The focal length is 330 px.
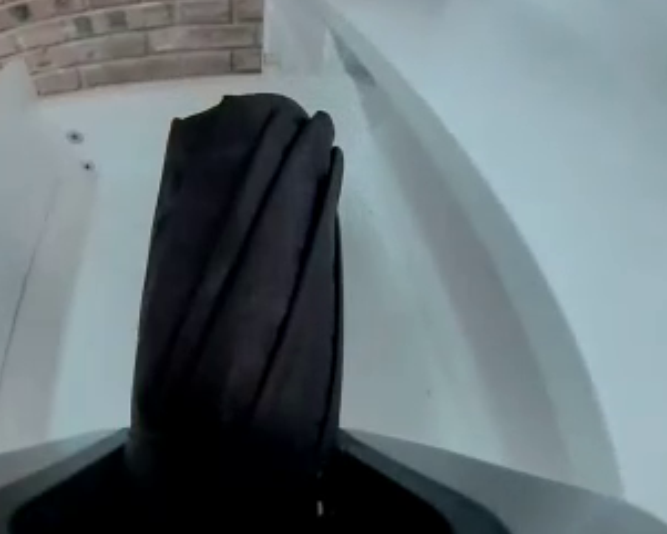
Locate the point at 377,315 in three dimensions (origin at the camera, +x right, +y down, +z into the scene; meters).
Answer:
(0.029, 0.031, 0.221)

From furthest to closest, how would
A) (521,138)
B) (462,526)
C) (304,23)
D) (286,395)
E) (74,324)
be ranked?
(304,23), (74,324), (521,138), (286,395), (462,526)

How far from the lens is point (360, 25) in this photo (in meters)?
0.194

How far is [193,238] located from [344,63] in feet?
0.724

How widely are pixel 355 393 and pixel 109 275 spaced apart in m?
0.174

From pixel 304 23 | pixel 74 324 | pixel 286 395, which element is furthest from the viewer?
pixel 304 23

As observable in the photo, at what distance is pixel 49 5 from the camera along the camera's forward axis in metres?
0.408

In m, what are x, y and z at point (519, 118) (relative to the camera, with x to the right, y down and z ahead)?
(0.094, -0.071, 0.157)

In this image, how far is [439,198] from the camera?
0.203 metres

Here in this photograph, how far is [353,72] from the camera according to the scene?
0.243 m

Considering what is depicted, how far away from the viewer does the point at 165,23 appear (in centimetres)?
54.5

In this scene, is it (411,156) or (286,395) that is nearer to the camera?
(286,395)

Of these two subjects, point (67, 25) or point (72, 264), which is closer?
point (72, 264)

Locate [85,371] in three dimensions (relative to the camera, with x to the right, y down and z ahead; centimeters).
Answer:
(-14.0, 6.2, 15.2)

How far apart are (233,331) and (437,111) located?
0.393ft

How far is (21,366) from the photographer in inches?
5.50

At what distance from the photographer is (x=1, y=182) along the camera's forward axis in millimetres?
142

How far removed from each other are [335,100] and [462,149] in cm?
15.9

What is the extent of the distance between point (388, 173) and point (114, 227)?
0.214 metres

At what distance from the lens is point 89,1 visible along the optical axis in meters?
0.442

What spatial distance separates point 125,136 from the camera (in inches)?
8.44

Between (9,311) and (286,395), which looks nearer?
(286,395)
